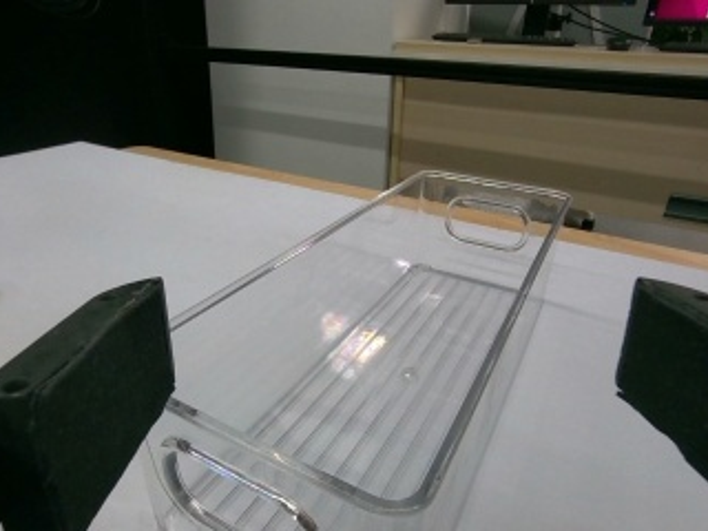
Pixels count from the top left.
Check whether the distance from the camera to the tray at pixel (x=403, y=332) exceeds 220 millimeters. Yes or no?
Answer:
yes
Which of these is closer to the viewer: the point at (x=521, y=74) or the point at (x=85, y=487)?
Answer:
the point at (x=85, y=487)
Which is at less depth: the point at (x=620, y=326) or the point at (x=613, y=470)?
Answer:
the point at (x=613, y=470)
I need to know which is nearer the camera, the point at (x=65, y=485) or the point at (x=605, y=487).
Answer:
the point at (x=65, y=485)
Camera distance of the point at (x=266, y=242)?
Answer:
around 395 millimeters
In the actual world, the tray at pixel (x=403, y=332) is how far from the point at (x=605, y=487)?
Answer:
around 125 millimeters
